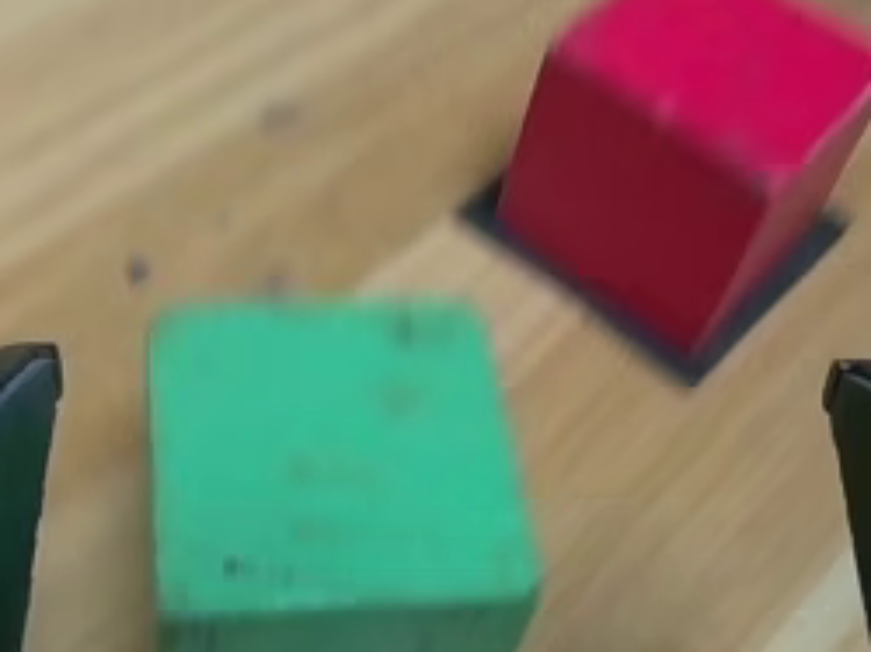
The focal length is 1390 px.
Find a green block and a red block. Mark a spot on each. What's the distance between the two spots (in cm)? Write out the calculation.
Green block: pixel (343, 531), depth ≈ 14.0 cm
Red block: pixel (698, 106), depth ≈ 19.1 cm
Offset across the image ≈ 7.1 cm
Depth offset = 19.1 − 14.0 = 5.1 cm
Straight-line distance = √(offset across the image² + depth offset²) = √(7.1² + 5.1²) = 8.7 cm
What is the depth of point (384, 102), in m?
0.239
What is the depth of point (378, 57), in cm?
24.6
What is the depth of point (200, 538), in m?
0.138
